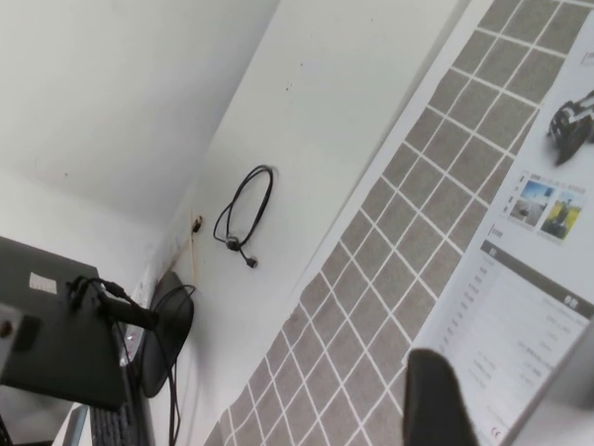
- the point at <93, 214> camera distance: 48 inches
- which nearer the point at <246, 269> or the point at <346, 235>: the point at <346, 235>
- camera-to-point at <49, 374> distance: 28 inches
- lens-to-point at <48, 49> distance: 42 inches
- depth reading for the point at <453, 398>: 4 inches
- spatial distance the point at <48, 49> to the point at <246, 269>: 22 inches
